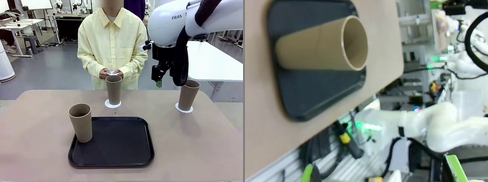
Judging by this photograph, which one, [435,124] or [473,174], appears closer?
[435,124]

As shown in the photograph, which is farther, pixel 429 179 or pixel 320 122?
pixel 429 179

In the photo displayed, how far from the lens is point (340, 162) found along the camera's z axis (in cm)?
85.0

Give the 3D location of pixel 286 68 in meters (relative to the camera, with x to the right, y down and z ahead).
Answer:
(-0.150, -0.042, 0.410)

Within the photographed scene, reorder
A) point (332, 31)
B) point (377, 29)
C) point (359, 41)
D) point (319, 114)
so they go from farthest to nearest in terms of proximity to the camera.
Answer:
point (377, 29)
point (319, 114)
point (359, 41)
point (332, 31)

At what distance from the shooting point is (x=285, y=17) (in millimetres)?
417

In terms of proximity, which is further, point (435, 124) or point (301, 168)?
point (435, 124)

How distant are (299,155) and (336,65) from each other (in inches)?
16.70

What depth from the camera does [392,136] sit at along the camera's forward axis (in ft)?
3.125

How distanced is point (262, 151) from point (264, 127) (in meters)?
0.045

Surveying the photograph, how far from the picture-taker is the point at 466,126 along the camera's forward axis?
0.783 meters

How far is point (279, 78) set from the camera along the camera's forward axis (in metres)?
0.400

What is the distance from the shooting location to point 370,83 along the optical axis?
74.9 cm

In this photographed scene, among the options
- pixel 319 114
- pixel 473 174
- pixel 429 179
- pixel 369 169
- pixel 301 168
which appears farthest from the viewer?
pixel 473 174

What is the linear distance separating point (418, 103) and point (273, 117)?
2.241 metres

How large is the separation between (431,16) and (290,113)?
1.957 meters

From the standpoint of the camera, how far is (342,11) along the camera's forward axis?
600mm

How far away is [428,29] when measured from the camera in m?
3.759

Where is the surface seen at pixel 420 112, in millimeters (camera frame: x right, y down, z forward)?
(219, 89, 911)

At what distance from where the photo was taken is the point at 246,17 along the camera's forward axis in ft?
1.104

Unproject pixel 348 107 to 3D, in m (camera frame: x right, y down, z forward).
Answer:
(-0.050, 0.046, 0.627)

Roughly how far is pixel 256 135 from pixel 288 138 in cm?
7.9

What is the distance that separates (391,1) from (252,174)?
0.847 m
